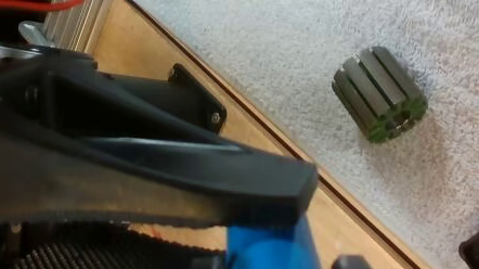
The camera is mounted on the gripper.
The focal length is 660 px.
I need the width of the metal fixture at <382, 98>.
I'd put it at 3.8 cm.

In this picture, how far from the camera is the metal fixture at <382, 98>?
36.0 cm.

